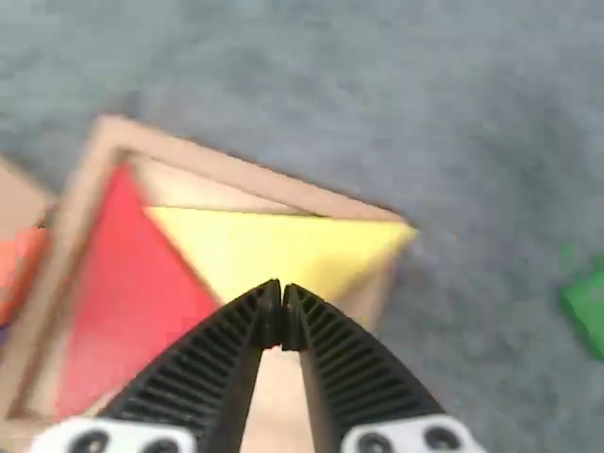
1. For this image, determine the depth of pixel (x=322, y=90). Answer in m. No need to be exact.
0.18 meters
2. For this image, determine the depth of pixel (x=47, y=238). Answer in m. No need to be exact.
0.17 meters
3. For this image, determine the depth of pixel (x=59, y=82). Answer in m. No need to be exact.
0.18 meters
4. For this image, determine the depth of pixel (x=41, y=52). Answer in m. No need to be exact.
0.18 meters
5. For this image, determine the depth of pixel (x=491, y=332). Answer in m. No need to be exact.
0.18 meters
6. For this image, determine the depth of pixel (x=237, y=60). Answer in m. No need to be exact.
0.18 meters
